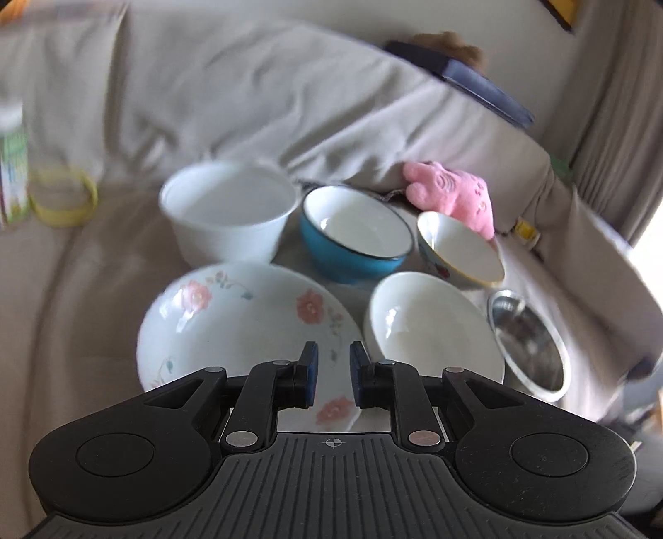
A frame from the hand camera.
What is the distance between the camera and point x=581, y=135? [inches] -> Around 31.4 inches.
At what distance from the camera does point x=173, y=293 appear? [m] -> Depth: 0.250 meters.
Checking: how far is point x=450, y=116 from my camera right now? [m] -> That's 0.539 meters.
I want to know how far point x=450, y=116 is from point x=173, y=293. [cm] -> Approximately 58.2 centimeters.
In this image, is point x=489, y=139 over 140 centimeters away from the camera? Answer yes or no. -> No
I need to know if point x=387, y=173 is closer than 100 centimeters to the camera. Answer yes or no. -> Yes
